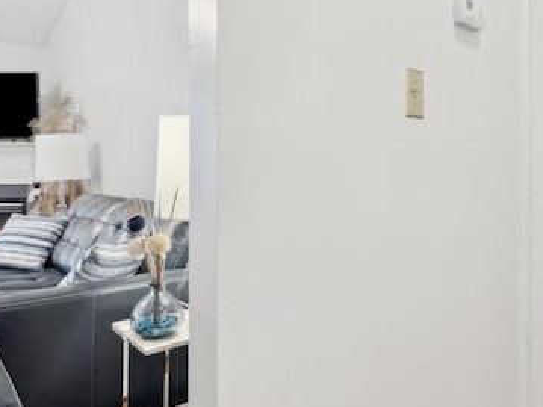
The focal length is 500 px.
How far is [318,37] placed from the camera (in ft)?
3.38

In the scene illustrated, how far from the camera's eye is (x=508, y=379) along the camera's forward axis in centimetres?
165

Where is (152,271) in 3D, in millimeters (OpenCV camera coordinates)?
(-391, 225, 1784)

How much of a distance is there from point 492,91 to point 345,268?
0.84 meters

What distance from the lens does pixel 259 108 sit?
3.11 ft

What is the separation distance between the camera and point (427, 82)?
4.21 ft

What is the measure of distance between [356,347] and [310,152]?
470mm

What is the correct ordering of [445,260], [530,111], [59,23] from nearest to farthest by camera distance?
[445,260] → [530,111] → [59,23]

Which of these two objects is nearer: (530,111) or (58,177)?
(530,111)

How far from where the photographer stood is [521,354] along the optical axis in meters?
1.69

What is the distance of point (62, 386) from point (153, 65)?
2.02 meters

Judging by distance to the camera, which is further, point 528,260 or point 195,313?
point 528,260

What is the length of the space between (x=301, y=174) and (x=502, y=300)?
1003mm

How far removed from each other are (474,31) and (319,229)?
854 mm

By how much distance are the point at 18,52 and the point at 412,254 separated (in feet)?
16.7

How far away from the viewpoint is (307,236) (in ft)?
3.42

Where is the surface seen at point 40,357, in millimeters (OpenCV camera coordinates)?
(-805, 543, 1956)

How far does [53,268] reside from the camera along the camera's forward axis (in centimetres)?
340

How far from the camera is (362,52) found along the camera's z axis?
43.9 inches

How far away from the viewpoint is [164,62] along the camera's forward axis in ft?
10.4

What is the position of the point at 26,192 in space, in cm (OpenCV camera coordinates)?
(-216, -11, 488)

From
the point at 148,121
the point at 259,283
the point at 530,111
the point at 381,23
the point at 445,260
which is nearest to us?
the point at 259,283

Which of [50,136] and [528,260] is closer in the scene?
[528,260]
